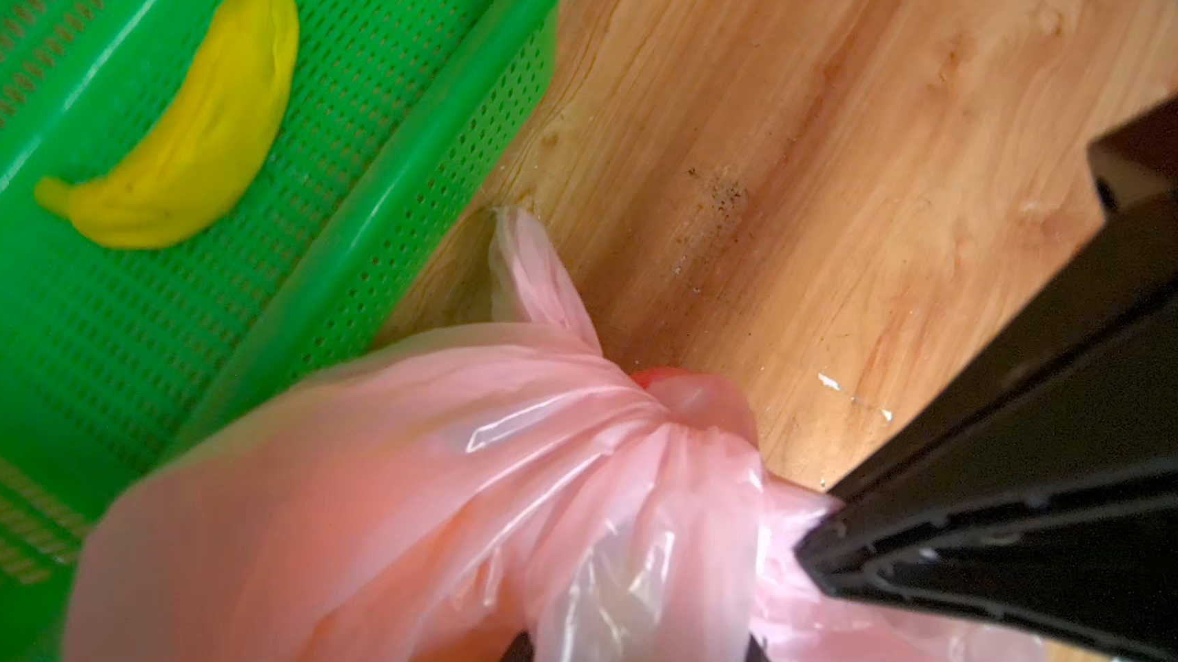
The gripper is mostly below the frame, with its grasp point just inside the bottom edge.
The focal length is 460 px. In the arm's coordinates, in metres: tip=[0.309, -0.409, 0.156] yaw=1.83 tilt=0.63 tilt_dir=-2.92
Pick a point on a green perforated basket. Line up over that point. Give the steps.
Green perforated basket: pixel (388, 209)
Spot straight below the gripper: (628, 656)
Gap right in the image ~ -0.087 m
Gap up in the image ~ 0.125 m
Image right, in the arm's axes = (cos(yaw), sin(yaw)) = (cos(1.83), sin(1.83)) = (-0.256, 0.967)
Image up, in the arm's axes = (-sin(yaw), cos(yaw)) = (-0.967, -0.256)
Move = gap right * image right + gap up * image up = -0.087 * (-0.256, 0.967) + 0.125 * (-0.967, -0.256) = (-0.099, -0.116) m
Goal = tip + move = (0.309, -0.409) + (-0.099, -0.116) = (0.210, -0.525) m
Distance to move = sqrt((-0.099)**2 + (-0.116)**2) = 0.153 m
Lined up before the move (within 0.02 m)? 0.153 >= 0.02, so no
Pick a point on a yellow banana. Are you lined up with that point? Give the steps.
Yellow banana: pixel (181, 151)
Spot straight below the gripper: (628, 656)
Gap right in the image ~ -0.202 m
Gap up in the image ~ 0.172 m
Image right, in the arm's axes = (cos(yaw), sin(yaw)) = (cos(1.83), sin(1.83)) = (-0.256, 0.967)
Image up, in the arm's axes = (-sin(yaw), cos(yaw)) = (-0.967, -0.256)
Move = gap right * image right + gap up * image up = -0.202 * (-0.256, 0.967) + 0.172 * (-0.967, -0.256) = (-0.115, -0.239) m
Goal = tip + move = (0.309, -0.409) + (-0.115, -0.239) = (0.194, -0.648) m
Distance to move = sqrt((-0.115)**2 + (-0.239)**2) = 0.265 m
Lined up (within 0.02 m)? 0.265 >= 0.02, so no
